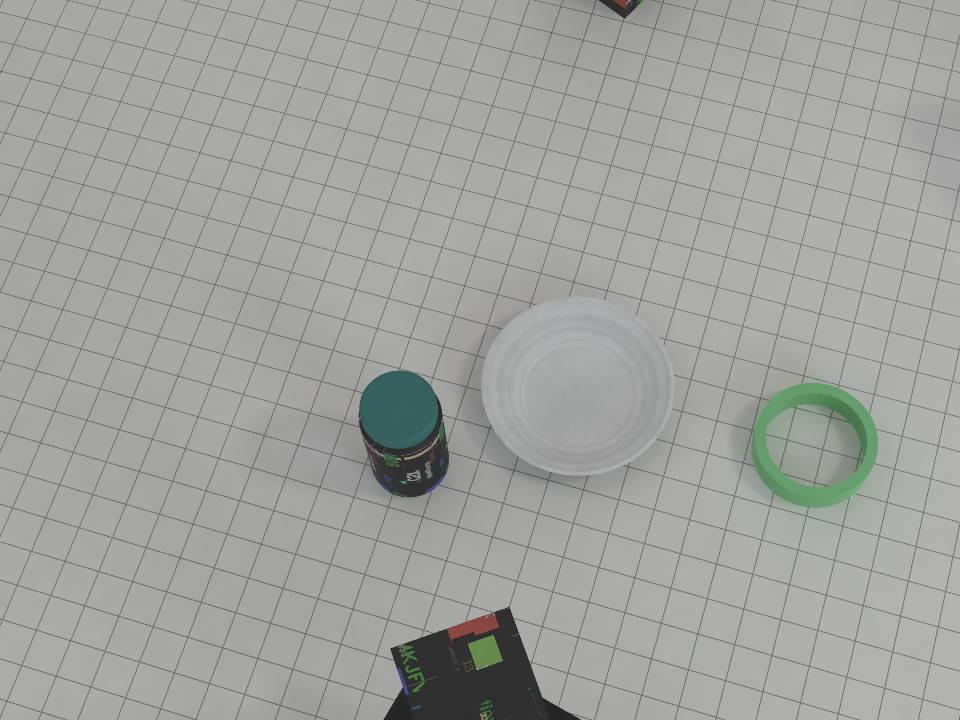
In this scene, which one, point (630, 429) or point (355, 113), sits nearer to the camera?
point (630, 429)

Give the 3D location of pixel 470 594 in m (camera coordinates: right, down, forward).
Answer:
(-0.007, 0.175, 1.278)

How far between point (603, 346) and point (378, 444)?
0.225m

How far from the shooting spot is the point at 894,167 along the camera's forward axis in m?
1.405

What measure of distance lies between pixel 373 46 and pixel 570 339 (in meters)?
0.324

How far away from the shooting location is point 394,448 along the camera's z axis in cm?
121.1

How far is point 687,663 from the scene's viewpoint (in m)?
1.252

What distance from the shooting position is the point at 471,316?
4.485 feet

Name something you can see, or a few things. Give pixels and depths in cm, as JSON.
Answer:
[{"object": "jar", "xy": [404, 433], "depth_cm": 120.1}, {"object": "plate", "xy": [578, 386], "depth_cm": 133.6}]

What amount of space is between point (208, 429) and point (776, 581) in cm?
45.1

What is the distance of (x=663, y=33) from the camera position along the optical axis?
4.803ft

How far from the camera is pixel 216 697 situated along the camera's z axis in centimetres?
125.5

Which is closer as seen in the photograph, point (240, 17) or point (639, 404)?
point (639, 404)

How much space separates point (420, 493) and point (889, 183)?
46.4 centimetres

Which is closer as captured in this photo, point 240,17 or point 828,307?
point 828,307

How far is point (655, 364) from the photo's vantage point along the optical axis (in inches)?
52.18

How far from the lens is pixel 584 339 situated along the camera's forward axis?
4.425ft

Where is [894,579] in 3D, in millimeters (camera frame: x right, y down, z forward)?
(308, 163, 1271)
